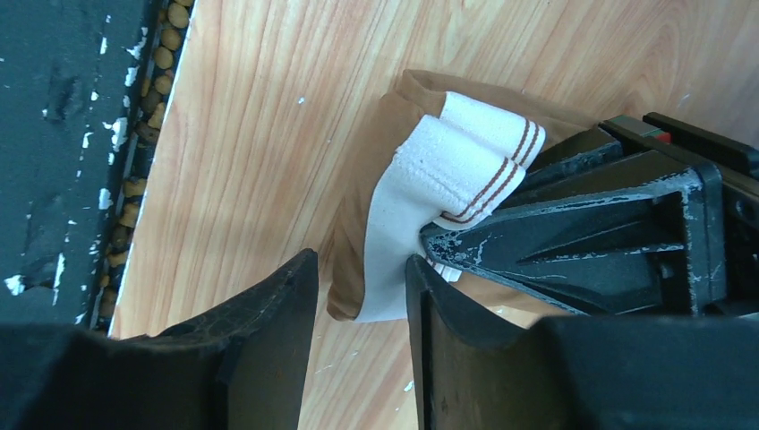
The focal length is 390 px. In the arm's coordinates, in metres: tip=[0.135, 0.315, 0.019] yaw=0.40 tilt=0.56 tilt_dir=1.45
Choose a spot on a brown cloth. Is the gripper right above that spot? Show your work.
Brown cloth: pixel (417, 98)
Going straight down, the gripper lands at: (360, 259)
Gap right in the picture ≈ 0.020 m
Gap up in the picture ≈ 0.059 m
Picture right, in the arm's axes = (cos(yaw), sin(yaw)) = (cos(0.40), sin(0.40)) = (0.921, 0.389)
Picture up, in the arm's axes = (-sin(yaw), cos(yaw)) = (-0.389, 0.921)
Move = gap right × picture right + gap up × picture up = 0.020 × (0.921, 0.389) + 0.059 × (-0.389, 0.921) = (-0.005, 0.062) m
Target = tip + move = (0.135, 0.315) + (-0.005, 0.062) = (0.130, 0.377) m
Distance to move = √((-0.005)² + 0.062²) = 0.062 m
Lined up (within 0.02 m)? 0.062 ≥ 0.02, so no
